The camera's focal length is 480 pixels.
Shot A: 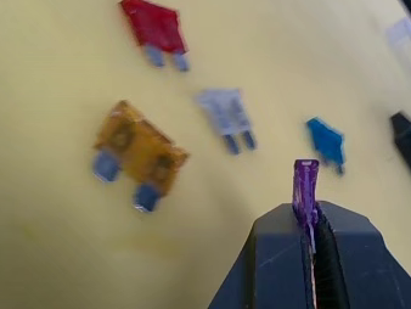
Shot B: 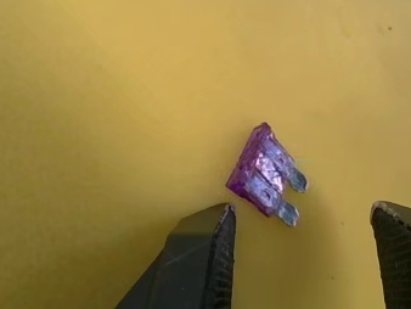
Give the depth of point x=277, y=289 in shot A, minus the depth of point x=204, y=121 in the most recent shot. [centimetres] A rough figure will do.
-4
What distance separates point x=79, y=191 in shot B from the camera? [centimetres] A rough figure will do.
9
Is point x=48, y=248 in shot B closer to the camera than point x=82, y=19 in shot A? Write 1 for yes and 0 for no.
1
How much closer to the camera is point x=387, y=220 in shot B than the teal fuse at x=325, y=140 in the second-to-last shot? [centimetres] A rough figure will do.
11
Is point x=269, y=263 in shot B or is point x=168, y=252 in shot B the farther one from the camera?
point x=269, y=263 in shot B
